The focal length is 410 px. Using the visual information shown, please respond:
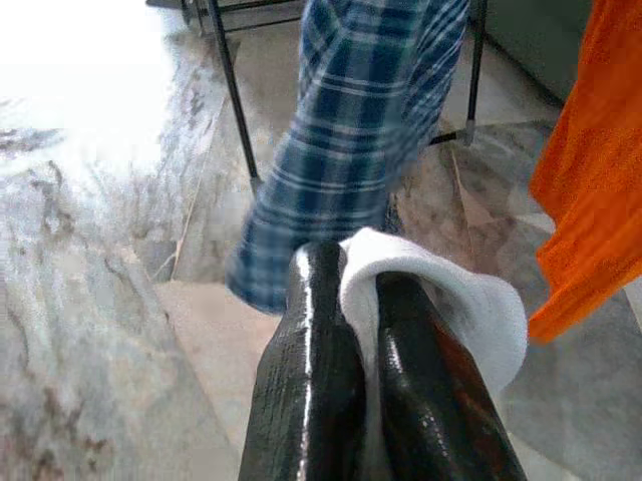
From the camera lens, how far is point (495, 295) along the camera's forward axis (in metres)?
0.076

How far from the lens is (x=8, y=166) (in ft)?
3.016

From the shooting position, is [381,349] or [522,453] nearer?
[381,349]

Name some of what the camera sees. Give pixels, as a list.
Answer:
- white cloth (442,311)

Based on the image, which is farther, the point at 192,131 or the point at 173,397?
the point at 192,131

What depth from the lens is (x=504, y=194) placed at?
3.076ft

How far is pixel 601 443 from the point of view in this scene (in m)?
0.661

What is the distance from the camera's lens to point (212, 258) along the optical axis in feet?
2.675

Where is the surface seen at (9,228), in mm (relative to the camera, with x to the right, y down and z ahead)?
(-642, -23, 830)

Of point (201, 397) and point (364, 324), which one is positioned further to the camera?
point (201, 397)

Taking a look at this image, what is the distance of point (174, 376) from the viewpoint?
68.4 cm

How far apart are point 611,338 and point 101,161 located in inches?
44.65

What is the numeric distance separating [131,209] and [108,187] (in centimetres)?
8.8

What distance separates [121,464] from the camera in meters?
0.608

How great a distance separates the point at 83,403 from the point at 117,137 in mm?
620

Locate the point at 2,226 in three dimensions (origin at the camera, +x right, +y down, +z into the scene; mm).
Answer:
(-658, -27, 832)

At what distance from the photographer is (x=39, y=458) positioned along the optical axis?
60.8 cm

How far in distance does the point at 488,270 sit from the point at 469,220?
0.123m
